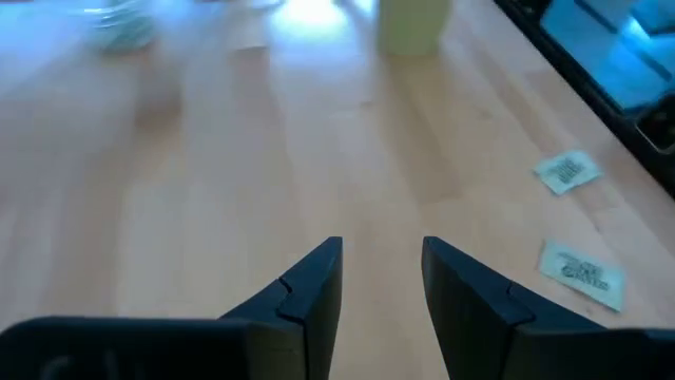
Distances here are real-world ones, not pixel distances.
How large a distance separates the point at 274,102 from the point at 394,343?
24.7cm

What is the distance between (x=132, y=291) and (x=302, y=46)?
0.307 meters

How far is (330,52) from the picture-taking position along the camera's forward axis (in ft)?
1.300

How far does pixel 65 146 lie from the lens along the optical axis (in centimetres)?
29.9

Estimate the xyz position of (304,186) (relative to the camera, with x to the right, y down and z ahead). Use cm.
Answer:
(-3.1, -0.6, 29.1)

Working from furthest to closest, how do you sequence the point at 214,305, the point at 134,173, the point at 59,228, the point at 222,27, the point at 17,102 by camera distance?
the point at 222,27, the point at 17,102, the point at 134,173, the point at 59,228, the point at 214,305

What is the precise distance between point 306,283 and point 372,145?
10.26 inches

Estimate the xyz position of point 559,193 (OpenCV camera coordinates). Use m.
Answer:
(0.197, 0.000, 0.305)

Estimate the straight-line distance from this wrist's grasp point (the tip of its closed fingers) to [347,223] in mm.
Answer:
164

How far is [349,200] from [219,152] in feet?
0.410

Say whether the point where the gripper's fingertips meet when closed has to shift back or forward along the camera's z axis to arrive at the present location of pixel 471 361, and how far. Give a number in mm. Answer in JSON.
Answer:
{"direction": "back", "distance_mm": 41}

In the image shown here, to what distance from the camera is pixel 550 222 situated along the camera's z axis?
0.942 ft

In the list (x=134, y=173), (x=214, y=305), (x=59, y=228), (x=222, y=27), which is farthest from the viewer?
(x=222, y=27)

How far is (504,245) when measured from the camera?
27.2 centimetres

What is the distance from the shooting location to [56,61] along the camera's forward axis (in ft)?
1.177

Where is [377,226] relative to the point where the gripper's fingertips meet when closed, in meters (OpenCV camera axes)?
(0.019, 0.007, 0.165)

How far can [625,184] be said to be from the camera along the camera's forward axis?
31.7cm

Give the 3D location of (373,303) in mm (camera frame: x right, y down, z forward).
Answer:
(23, 77, 240)

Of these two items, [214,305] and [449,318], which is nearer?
[449,318]

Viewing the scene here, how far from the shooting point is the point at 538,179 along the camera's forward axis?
0.312 meters

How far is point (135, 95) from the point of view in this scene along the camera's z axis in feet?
1.112

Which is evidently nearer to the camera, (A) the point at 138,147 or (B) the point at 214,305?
(B) the point at 214,305

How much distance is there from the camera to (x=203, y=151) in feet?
1.002

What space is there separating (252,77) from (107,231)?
204 mm

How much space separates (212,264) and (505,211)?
0.241 m

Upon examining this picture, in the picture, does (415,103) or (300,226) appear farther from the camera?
(415,103)

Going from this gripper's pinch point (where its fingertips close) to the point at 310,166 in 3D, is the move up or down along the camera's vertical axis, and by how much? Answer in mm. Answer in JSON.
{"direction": "up", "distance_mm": 43}
